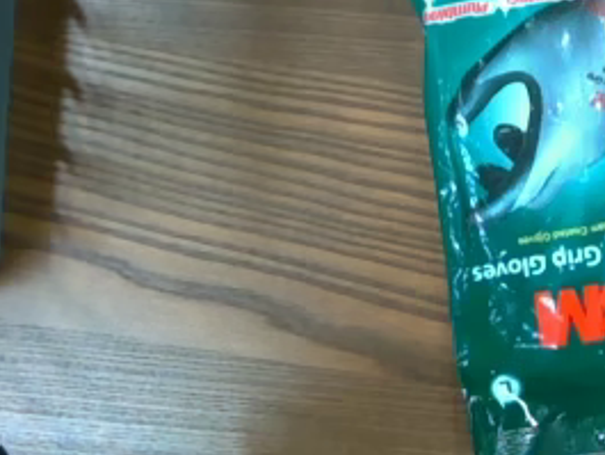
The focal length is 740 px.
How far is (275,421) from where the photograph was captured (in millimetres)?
396

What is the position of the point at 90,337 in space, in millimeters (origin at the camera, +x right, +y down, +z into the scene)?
(-110, 58, 404)

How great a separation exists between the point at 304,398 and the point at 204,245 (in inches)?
3.77

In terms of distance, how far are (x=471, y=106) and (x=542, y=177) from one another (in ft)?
0.160

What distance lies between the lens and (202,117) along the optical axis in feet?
1.278

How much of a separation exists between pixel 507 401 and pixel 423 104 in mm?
157

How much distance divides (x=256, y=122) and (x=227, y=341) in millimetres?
115

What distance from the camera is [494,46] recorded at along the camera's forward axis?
339 millimetres

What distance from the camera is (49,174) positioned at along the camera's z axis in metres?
0.401

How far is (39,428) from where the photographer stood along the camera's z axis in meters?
0.411

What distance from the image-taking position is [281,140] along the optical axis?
0.385 meters

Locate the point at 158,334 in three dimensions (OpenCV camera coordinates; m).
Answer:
(-0.074, 0.056, 0.400)

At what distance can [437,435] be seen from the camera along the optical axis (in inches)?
15.18

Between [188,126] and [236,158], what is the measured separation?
0.097 feet

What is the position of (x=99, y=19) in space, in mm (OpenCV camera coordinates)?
(-103, -107, 392)

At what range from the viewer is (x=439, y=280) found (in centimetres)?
38.0

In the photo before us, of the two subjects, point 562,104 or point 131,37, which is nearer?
point 562,104

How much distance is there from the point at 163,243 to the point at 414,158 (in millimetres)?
138

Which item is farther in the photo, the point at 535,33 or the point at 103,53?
the point at 103,53

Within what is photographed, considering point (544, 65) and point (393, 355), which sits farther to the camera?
point (393, 355)

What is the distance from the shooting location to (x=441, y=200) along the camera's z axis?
0.364 meters
